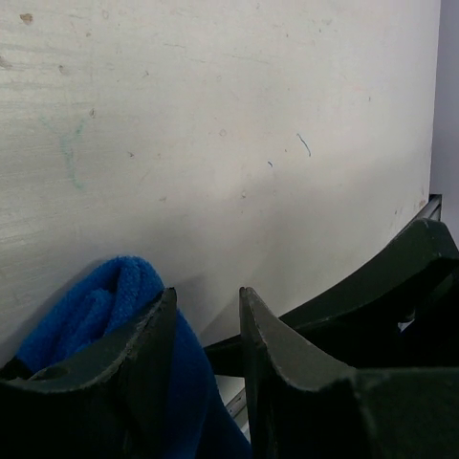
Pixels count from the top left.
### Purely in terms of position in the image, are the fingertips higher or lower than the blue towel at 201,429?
higher

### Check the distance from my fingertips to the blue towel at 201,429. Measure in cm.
5.2

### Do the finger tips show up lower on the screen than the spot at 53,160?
yes

